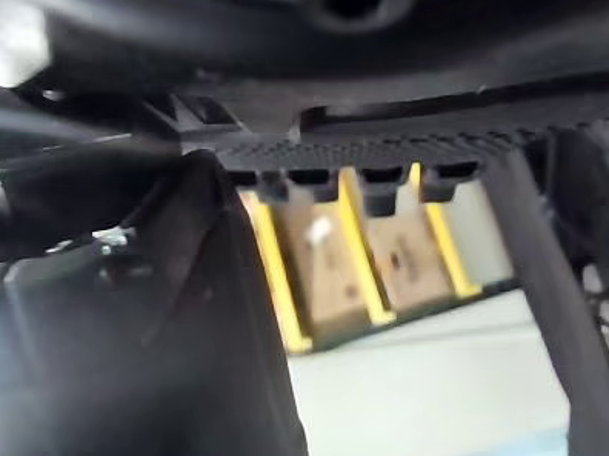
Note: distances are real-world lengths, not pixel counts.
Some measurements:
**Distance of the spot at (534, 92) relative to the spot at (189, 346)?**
58 mm

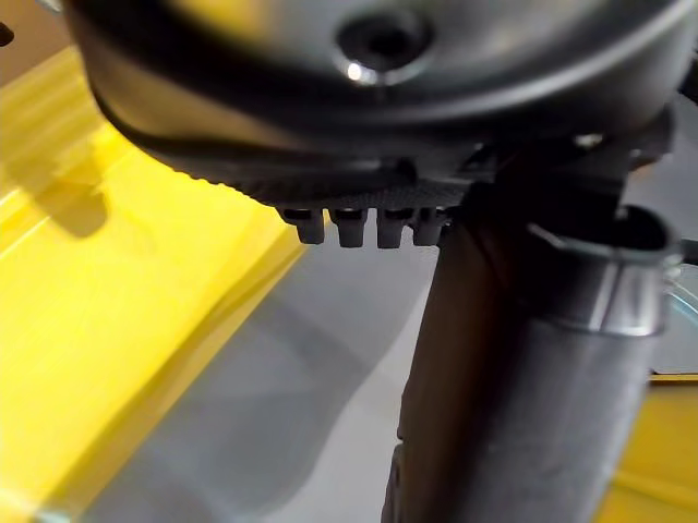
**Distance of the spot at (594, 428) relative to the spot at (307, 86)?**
58 mm

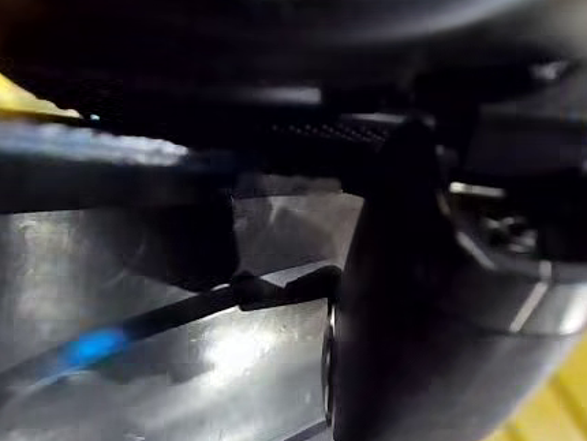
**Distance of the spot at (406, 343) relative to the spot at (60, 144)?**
59 mm

